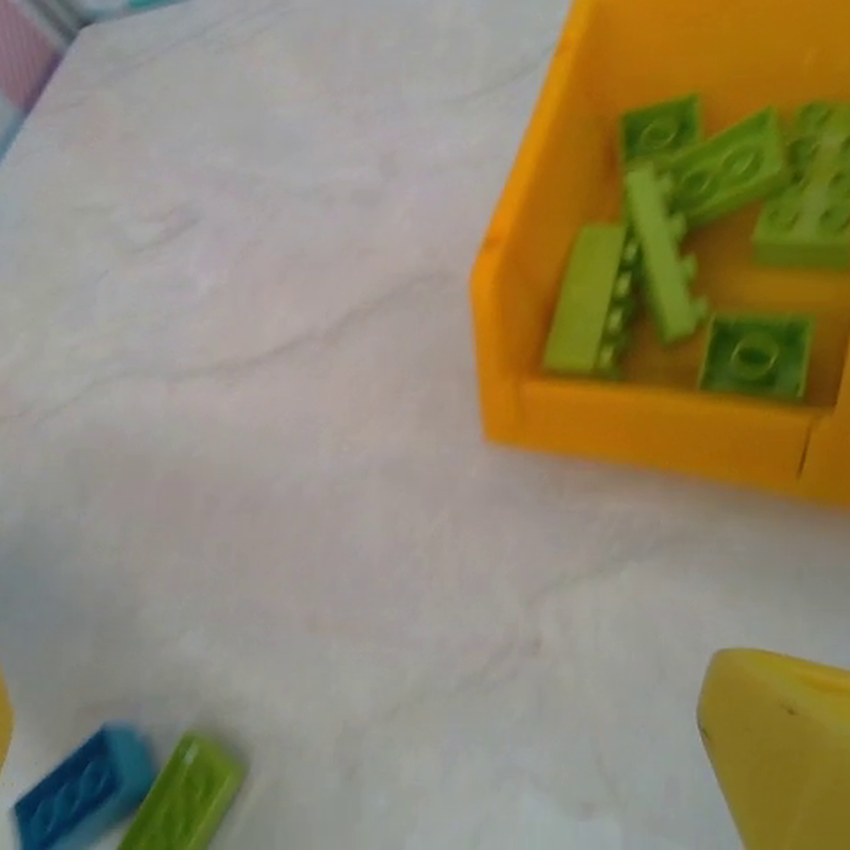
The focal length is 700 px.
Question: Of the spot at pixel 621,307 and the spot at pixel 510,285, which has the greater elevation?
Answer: The spot at pixel 510,285 is higher.

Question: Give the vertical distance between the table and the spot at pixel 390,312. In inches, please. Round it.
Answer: It's 0 inches up.

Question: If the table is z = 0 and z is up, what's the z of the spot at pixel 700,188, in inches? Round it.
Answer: It's 1 inch up.

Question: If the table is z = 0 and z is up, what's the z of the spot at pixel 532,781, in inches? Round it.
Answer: Its height is 0 inches.

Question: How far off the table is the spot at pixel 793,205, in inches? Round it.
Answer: It's 1 inch up.

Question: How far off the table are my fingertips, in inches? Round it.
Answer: The tips are 7 inches up.

